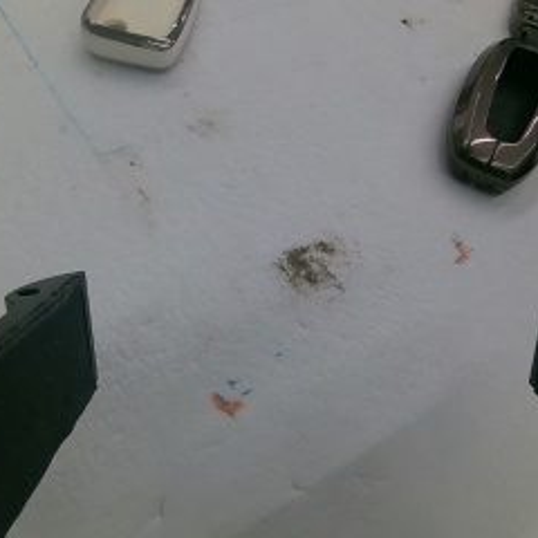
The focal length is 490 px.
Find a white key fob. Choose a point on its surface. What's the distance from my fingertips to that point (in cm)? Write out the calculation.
Where the fingertips would meet: pixel (306, 301), depth ≈ 11.4 cm
White key fob: pixel (137, 30), depth ≈ 20.0 cm
Forward = object depth − fingertip depth = 20.0 − 11.4 = 8.6 cm
Right of the fingertips ≈ -6.2 cm
Down from the fingertips ≈ -10.6 cm
Total distance = √(forward² + right² + down²) = √(8.6² + (-6.2)² + (-10.6)²) = 15.0 cm
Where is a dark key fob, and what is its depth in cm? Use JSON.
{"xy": [509, 104], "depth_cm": 19.7}
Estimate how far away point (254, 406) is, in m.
0.14
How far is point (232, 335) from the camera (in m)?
0.15
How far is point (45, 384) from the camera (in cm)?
7.7
